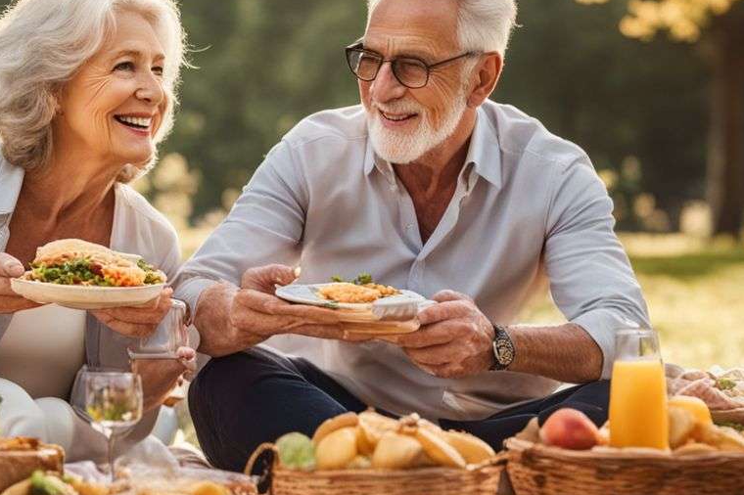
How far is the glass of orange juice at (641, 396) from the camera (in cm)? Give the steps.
Opposite edges: (637, 327), (637, 448)
Actual size ≈ 33.4 cm
Apparent size = 448 - 327 = 121 px
Focal length ≈ 1550 px
Depth = focal length · actual size / apparent size = 1550 · 33.4 / 121 = 427.9 cm
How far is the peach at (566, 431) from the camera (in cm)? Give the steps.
Opposite edges: (541, 425), (601, 439)
Actual size ≈ 17.3 cm
Apparent size = √((601 - 541)² + (439 - 425)²) = 62 px
Depth = focal length · actual size / apparent size = 1550 · 17.3 / 62 = 432.5 cm
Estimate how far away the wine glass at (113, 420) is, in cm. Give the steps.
Opposite edges: (113, 370), (113, 479)
Actual size ≈ 30.0 cm
Apparent size = 479 - 370 = 109 px
Depth = focal length · actual size / apparent size = 1550 · 30.0 / 109 = 426.6 cm
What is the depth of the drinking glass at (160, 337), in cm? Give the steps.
Opposite edges: (184, 301), (130, 358)
Actual size ≈ 25.3 cm
Apparent size = √((184 - 130)² + (358 - 301)²) = 79 px
Depth = focal length · actual size / apparent size = 1550 · 25.3 / 79 = 496.4 cm
